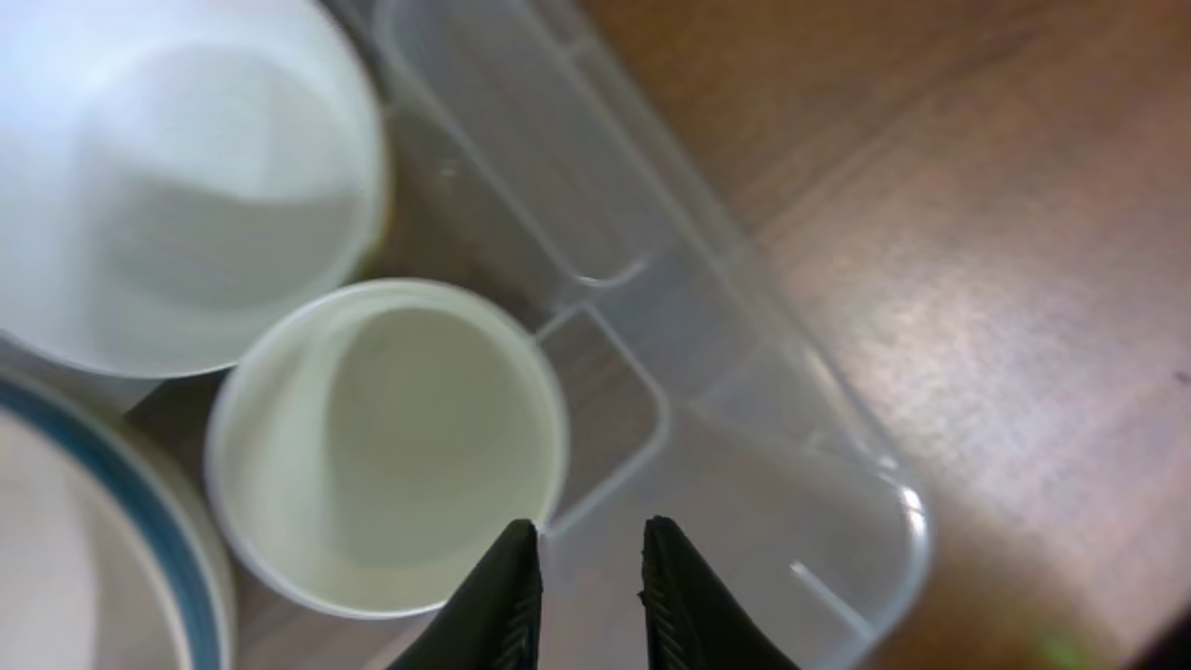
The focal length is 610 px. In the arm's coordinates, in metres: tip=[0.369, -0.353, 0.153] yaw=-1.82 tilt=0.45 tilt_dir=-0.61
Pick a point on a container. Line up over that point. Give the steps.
Container: pixel (726, 406)
Where the gripper would land: (530, 404)
Error right in the picture ~ 0.086 m
Error up in the picture ~ -0.003 m
Picture right, in the arm's axes = (cos(yaw), sin(yaw)) = (cos(-1.82), sin(-1.82)) = (-0.247, -0.969)
Picture up, in the arm's axes = (-sin(yaw), cos(yaw)) = (0.969, -0.247)
Move = error right * picture right + error up * picture up = 0.086 * (-0.247, -0.969) + (-0.003) * (0.969, -0.247) = (-0.024, -0.083) m
Target = tip + move = (0.369, -0.353) + (-0.024, -0.083) = (0.345, -0.436) m
Distance to move = sqrt((-0.024)**2 + (-0.083)**2) = 0.086 m
Lined up before the move (within 0.02 m)? 0.086 >= 0.02, so no
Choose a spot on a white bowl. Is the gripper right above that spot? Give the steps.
White bowl: pixel (196, 168)
Where the gripper would land: (530, 404)
Error right in the picture ~ -0.114 m
Error up in the picture ~ 0.086 m
Picture right, in the arm's axes = (cos(yaw), sin(yaw)) = (cos(-1.82), sin(-1.82)) = (-0.247, -0.969)
Picture up, in the arm's axes = (-sin(yaw), cos(yaw)) = (0.969, -0.247)
Move = error right * picture right + error up * picture up = -0.114 * (-0.247, -0.969) + 0.086 * (0.969, -0.247) = (0.111, 0.089) m
Target = tip + move = (0.369, -0.353) + (0.111, 0.089) = (0.480, -0.264) m
Distance to move = sqrt(0.111**2 + 0.089**2) = 0.142 m
Lined up (within 0.02 m)? 0.142 >= 0.02, so no
